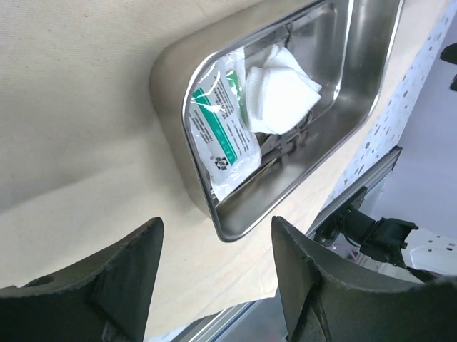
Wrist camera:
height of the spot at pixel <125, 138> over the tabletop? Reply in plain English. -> Its height is 0.000 m.
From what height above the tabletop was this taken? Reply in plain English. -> The camera is at 0.151 m.
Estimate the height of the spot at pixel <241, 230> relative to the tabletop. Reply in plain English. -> Its height is 0.044 m.
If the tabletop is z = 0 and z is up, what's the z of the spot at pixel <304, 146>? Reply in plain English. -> Its height is 0.019 m.
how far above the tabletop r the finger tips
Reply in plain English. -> I'd estimate 0.071 m.
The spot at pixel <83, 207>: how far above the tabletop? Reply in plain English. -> Its height is 0.000 m.
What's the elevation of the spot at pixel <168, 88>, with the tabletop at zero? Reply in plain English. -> Its height is 0.027 m.
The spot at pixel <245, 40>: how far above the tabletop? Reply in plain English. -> Its height is 0.047 m.
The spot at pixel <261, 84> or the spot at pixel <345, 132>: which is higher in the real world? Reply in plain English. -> It's the spot at pixel <345, 132>.
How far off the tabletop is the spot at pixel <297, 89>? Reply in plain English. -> It's 0.025 m up.
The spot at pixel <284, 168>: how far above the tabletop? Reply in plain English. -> It's 0.023 m up.
